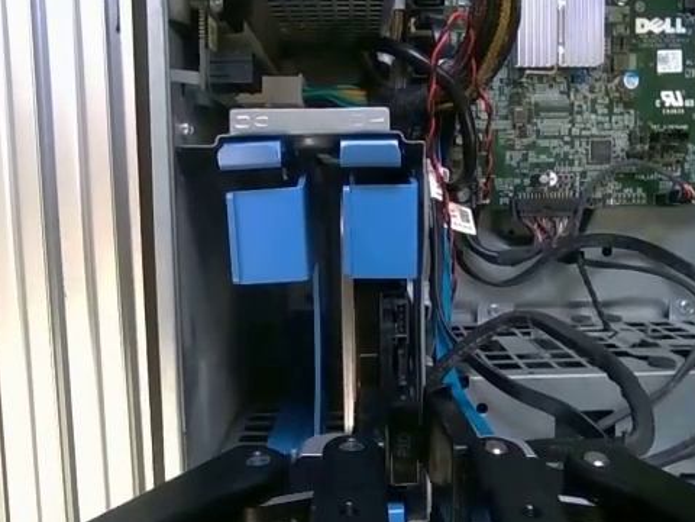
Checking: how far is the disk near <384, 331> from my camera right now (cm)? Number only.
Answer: 16.4
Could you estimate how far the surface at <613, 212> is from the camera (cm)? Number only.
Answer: 30.3
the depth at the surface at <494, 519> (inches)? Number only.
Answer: 3.3
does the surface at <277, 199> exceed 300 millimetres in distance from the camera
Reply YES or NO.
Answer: NO
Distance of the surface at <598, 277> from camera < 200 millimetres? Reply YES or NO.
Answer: NO
